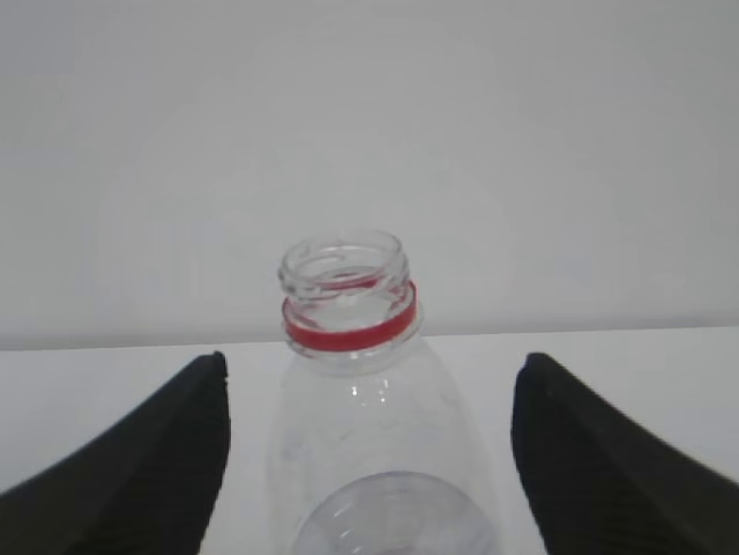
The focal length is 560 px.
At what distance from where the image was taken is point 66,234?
489 mm

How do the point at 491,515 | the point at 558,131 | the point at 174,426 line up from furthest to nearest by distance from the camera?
the point at 558,131, the point at 491,515, the point at 174,426

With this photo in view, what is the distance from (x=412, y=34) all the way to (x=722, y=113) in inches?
8.61

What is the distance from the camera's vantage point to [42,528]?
0.067 meters

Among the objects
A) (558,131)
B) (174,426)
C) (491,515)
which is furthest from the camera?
(558,131)

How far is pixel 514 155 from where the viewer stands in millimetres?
418

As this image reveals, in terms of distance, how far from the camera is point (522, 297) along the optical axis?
0.473 meters

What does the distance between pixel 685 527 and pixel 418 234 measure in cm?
39.2

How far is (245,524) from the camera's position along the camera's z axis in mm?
326

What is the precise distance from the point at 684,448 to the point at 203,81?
0.398m

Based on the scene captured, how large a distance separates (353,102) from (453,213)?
0.114 metres

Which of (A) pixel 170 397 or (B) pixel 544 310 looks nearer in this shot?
(A) pixel 170 397

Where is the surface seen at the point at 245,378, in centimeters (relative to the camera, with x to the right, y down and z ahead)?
(-10.2, 9.8, 45.5)

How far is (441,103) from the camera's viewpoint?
1.334ft

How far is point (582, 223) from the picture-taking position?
43.8 centimetres

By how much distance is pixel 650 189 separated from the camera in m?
0.420

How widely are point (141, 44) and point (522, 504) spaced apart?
39.2cm

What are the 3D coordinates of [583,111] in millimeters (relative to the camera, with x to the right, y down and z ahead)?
(148, -101, 399)

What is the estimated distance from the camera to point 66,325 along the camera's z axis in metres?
0.534

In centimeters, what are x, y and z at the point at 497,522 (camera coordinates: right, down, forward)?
(6.7, 14.3, 30.7)

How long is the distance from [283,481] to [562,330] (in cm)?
26.5

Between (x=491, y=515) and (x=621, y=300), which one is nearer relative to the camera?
(x=491, y=515)

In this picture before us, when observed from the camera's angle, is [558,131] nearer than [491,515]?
No
